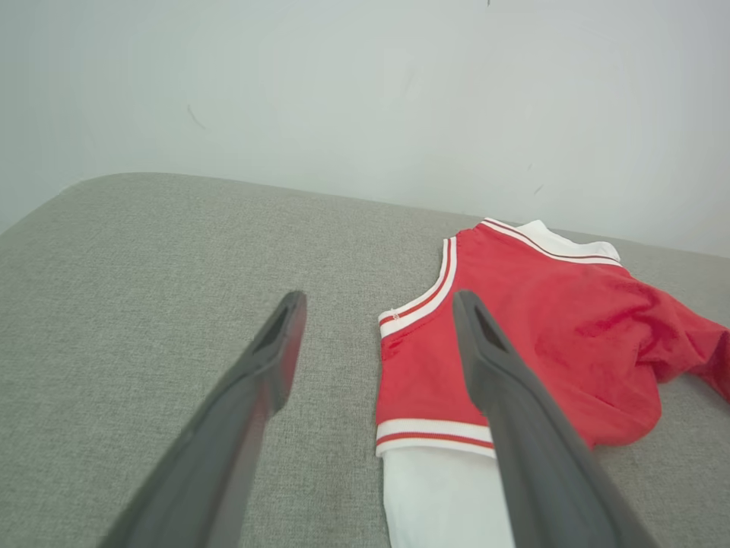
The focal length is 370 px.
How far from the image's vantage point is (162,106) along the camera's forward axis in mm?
545

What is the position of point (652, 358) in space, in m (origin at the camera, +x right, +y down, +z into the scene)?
(0.201, 0.059, 0.253)

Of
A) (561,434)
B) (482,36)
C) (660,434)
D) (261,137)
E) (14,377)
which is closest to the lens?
(561,434)

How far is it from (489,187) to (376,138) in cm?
21.3

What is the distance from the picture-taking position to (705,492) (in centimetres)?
22.0

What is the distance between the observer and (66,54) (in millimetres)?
498

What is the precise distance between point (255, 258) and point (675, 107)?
2.236 feet

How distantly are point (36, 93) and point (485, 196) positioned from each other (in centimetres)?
71.6

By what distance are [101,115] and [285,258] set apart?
0.459 meters

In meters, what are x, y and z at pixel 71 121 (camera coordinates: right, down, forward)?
(-0.447, -0.232, 0.553)

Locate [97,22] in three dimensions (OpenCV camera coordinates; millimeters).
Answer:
(-359, -337, 476)

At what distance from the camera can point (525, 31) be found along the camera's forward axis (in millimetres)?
495

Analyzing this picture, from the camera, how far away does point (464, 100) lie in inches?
21.55

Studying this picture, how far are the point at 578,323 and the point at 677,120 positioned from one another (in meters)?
0.548

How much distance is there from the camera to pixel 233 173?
60.8 centimetres

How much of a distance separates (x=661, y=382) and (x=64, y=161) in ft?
2.686

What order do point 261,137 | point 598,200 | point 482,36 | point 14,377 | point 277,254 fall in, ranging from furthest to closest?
point 598,200
point 261,137
point 482,36
point 277,254
point 14,377

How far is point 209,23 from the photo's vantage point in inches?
19.02

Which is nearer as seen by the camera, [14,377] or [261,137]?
[14,377]

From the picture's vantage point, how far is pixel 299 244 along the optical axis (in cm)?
34.2

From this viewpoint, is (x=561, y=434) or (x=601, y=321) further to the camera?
(x=601, y=321)

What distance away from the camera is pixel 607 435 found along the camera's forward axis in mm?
200
